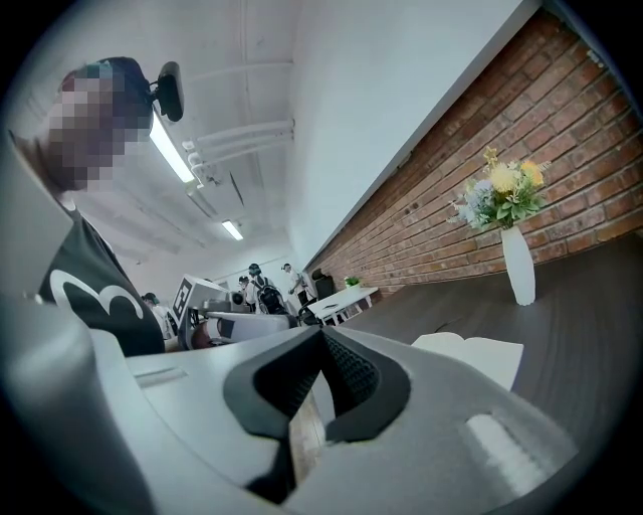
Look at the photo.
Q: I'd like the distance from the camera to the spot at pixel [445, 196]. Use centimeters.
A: Roughly 55.6 centimeters
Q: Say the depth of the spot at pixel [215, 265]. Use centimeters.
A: Roughly 414.0 centimeters
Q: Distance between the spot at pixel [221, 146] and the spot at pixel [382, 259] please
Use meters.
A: Roughly 2.035 meters
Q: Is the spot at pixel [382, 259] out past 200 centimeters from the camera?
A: No
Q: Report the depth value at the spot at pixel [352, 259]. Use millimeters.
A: Roughly 1649 millimeters
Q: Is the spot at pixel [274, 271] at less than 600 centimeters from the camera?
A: Yes
